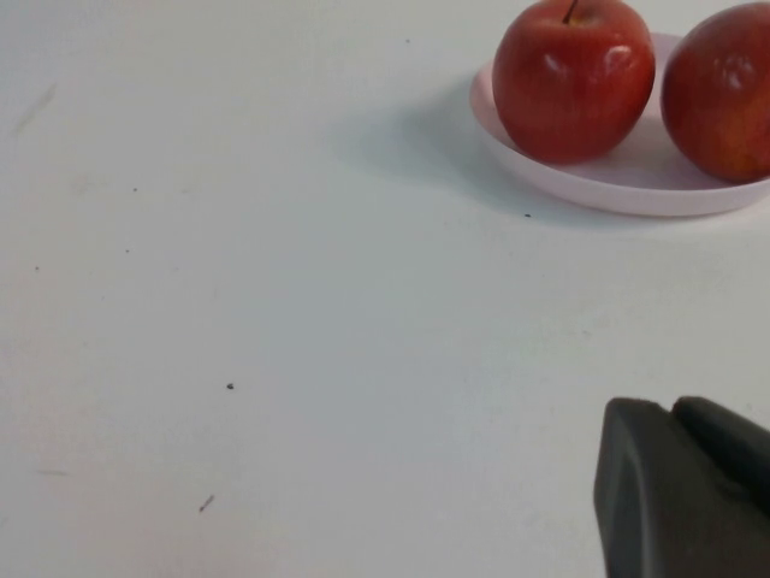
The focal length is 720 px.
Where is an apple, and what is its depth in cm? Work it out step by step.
Position in the image: (573, 71)
Edges: (492, 81), (652, 81)
Size in the image = 652 − 492 = 160 px
True size ≈ 7.7 cm
Distance from the camera = focal length × true size / size in the image = 720 × 7.7 / 160 = 34.6 cm
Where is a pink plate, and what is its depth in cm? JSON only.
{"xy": [645, 177], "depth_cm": 37.7}
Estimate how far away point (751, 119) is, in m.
0.325
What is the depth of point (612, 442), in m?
0.106
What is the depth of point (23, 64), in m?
0.527
